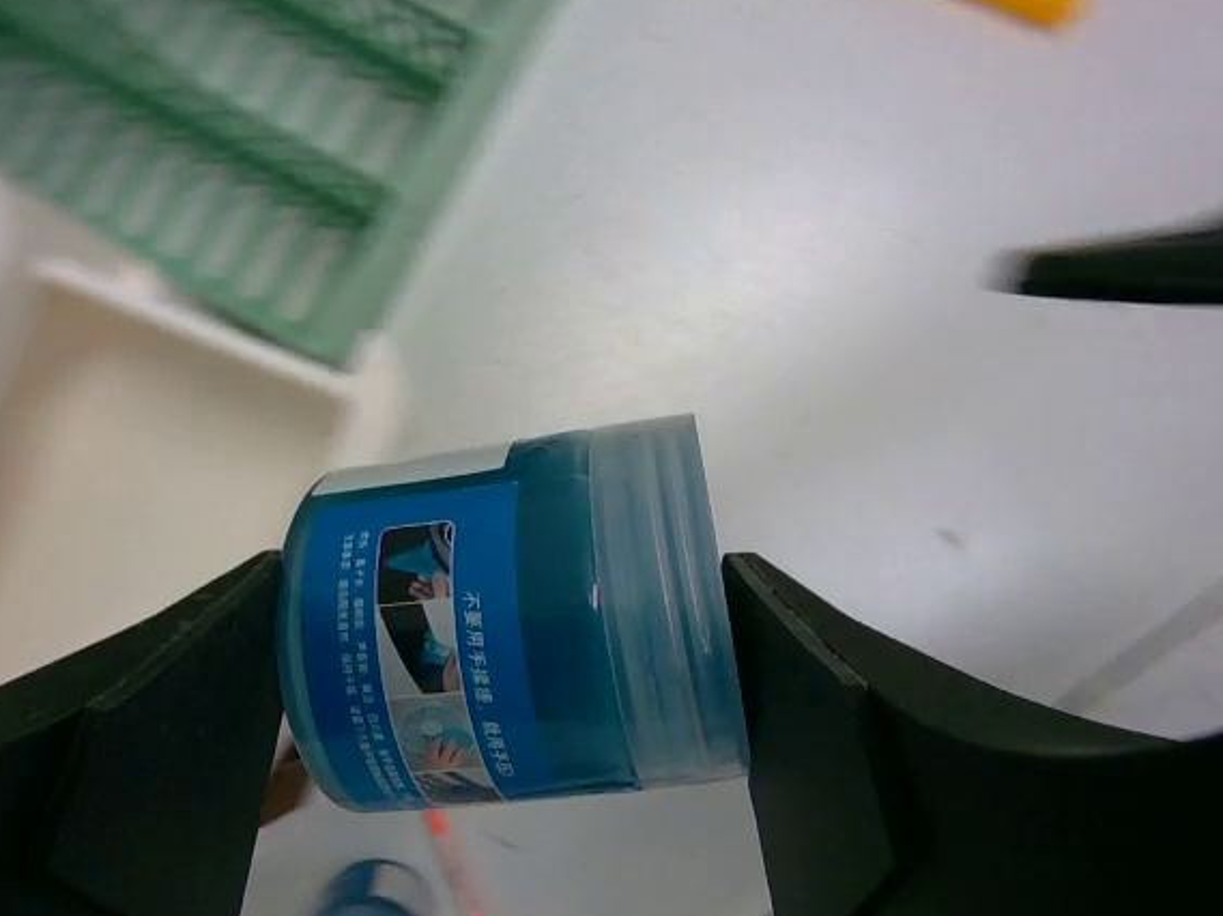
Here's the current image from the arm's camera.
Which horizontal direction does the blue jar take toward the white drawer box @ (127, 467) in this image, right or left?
left
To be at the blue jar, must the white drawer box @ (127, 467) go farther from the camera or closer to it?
closer
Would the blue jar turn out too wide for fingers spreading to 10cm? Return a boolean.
false
